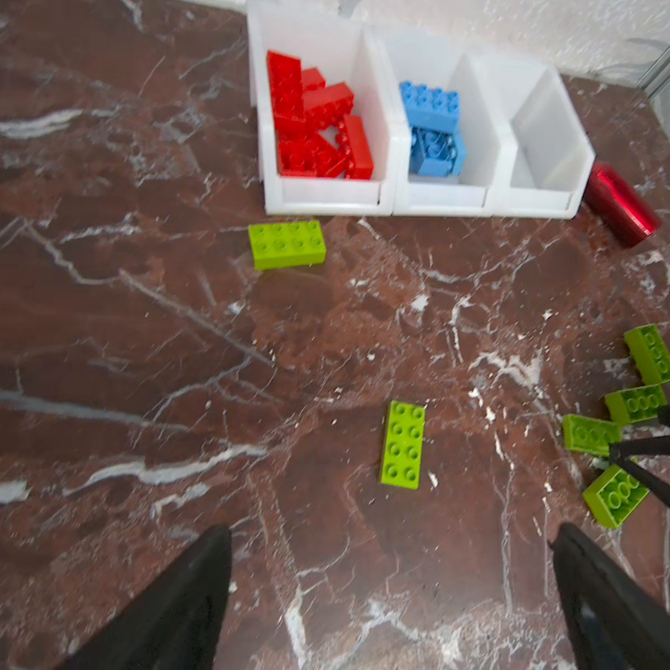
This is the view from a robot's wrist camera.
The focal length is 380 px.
Input: A sideways reach starts at the lime green lego at pixel (287, 245) and ends at the blue lego at pixel (432, 105). Which image direction is that, right or left?
Output: right
Input: Suppose a gust pushed the lime green lego at pixel (287, 245) leftward in the camera's view. Would that bring it nearer to the green brick at pixel (645, 343) side to side?
Output: no
Input: Hit the green brick at pixel (645, 343) sideways toward the farthest side edge of the frame. Which way is that, right or left?
Output: left
